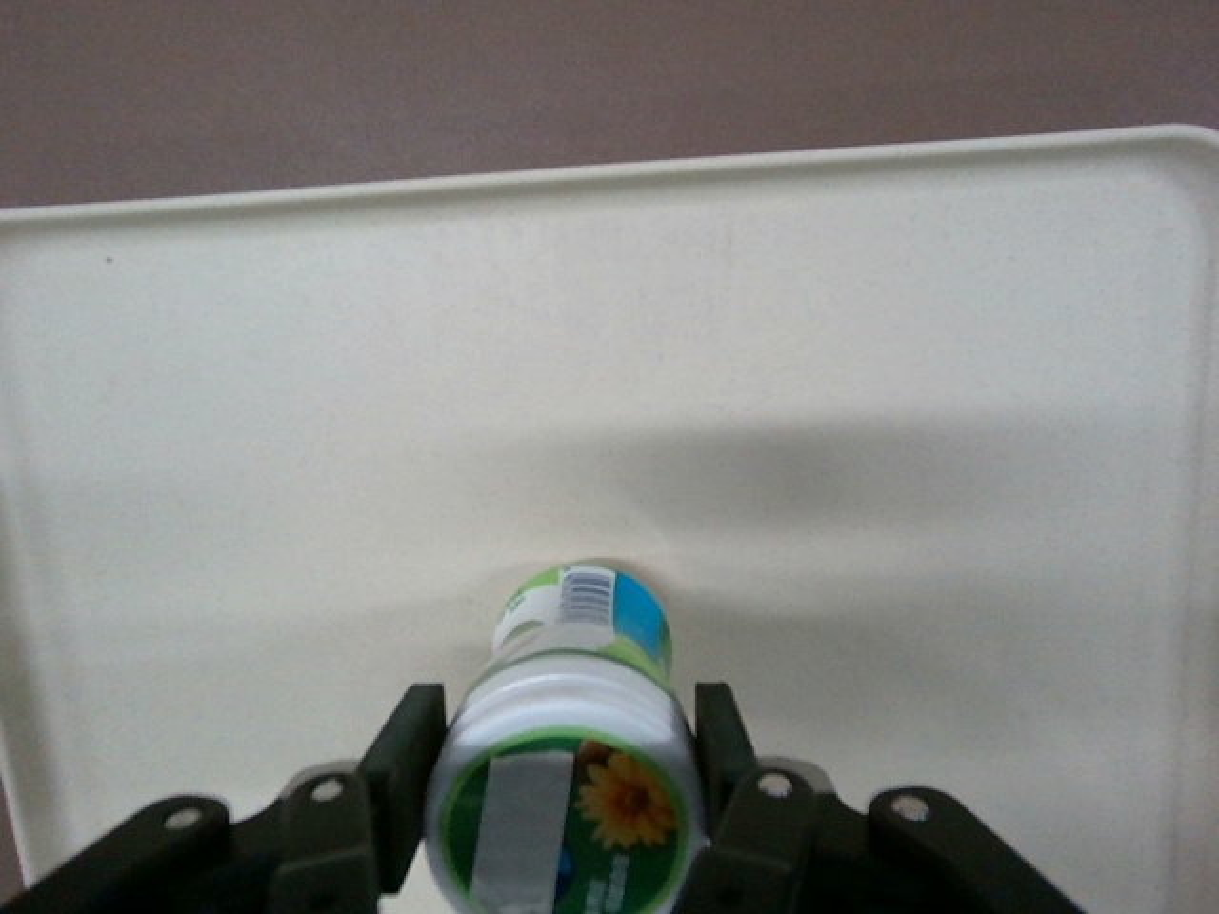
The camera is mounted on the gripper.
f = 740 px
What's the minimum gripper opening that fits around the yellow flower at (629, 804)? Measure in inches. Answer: 0.5 in wide.
